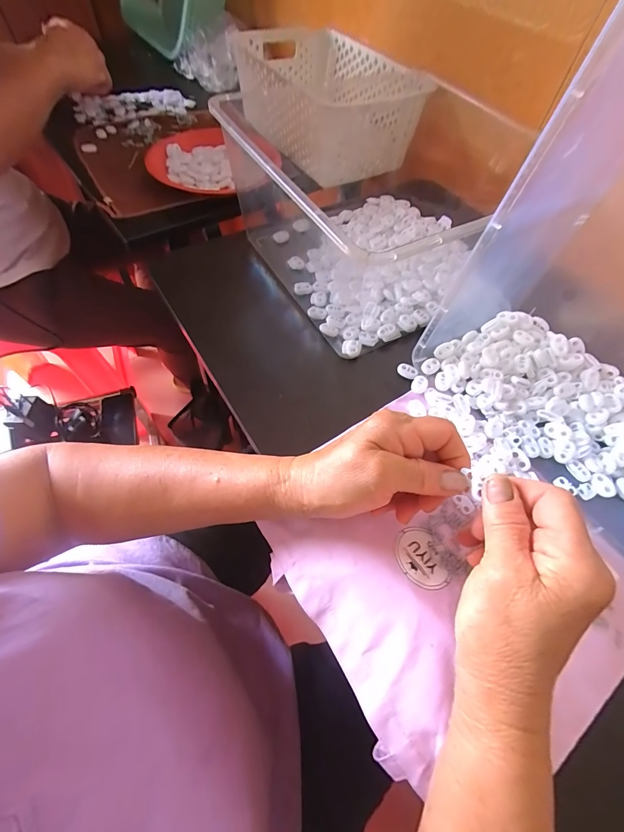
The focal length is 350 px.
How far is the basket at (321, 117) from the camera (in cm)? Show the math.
Endpoints: (240, 86), (436, 86)
True size ≈ 33.1 cm
Size in the image = 436 - 240 = 196 px
Depth = focal length * true size / size in the image = 350 * 33.1 / 196 = 59.1 cm
